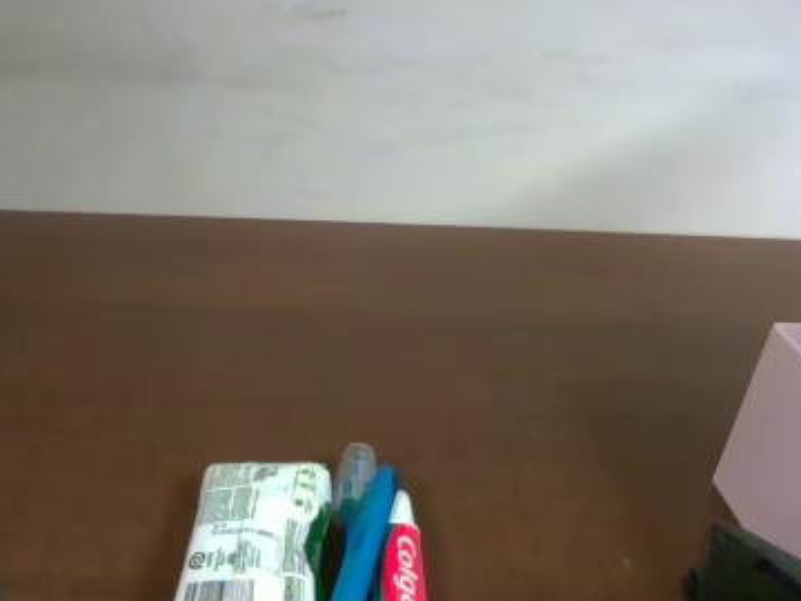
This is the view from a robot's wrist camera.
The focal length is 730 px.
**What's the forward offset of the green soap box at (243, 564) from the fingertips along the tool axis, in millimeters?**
approximately 127 millimeters

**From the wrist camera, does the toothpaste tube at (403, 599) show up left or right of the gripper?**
right

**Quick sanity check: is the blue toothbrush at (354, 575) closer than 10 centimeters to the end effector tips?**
no

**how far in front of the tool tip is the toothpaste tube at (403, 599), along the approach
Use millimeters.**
approximately 123 millimeters

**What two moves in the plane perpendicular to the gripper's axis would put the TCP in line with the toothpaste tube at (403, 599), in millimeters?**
19 millimeters to the right, 142 millimeters down

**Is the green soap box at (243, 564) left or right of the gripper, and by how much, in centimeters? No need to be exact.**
4 centimeters to the left

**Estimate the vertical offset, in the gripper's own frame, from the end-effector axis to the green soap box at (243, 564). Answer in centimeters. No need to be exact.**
13 centimeters down

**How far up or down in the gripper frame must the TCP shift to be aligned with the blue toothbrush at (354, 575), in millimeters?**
135 millimeters down

